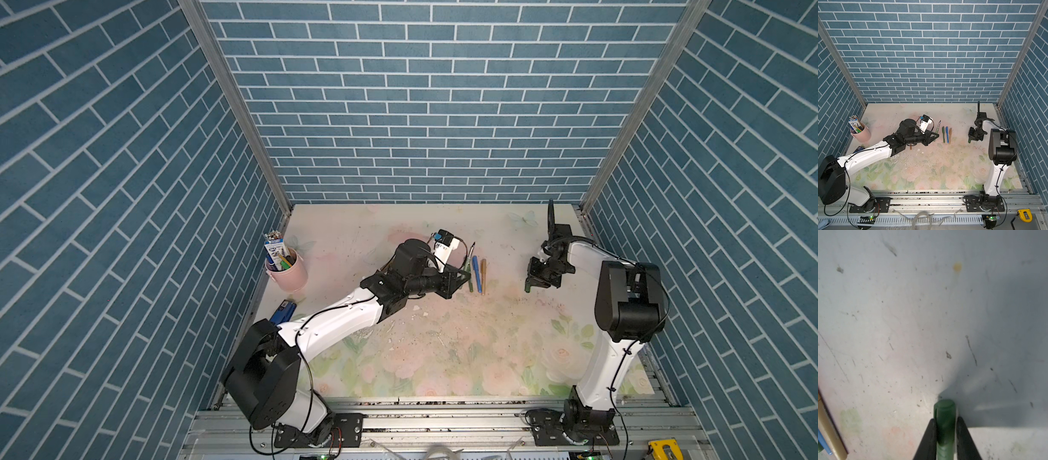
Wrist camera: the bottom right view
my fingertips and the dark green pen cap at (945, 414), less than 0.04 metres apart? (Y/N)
Y
